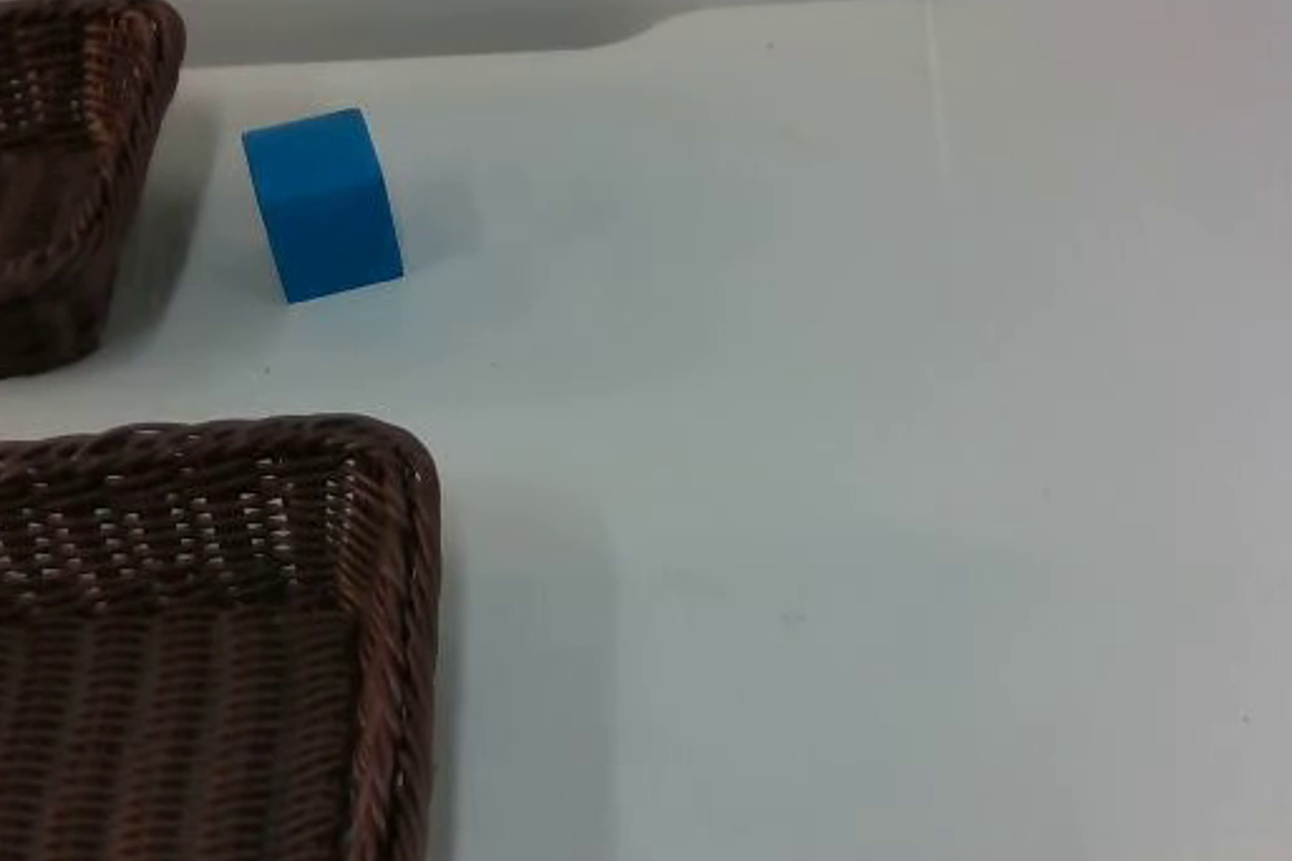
Determine whether the blue cube is narrower than 0.07 m. (Y/N)
Y.
Range to the blue cube, in m?
Roughly 0.589 m.
